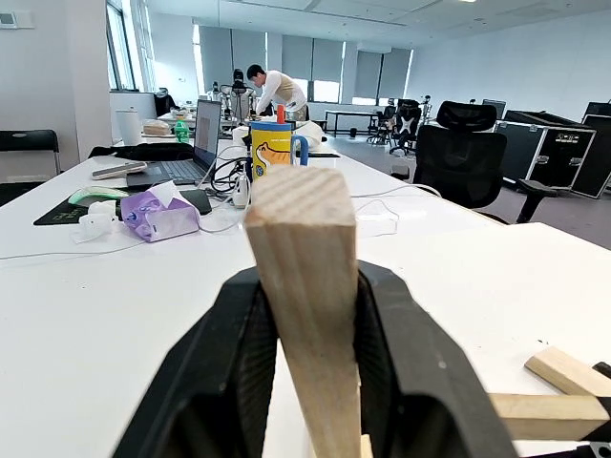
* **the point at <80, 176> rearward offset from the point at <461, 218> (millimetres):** 105
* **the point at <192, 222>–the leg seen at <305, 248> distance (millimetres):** 446
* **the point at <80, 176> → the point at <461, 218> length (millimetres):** 865
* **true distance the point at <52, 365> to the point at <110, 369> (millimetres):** 51
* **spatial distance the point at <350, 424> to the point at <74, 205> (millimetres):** 633
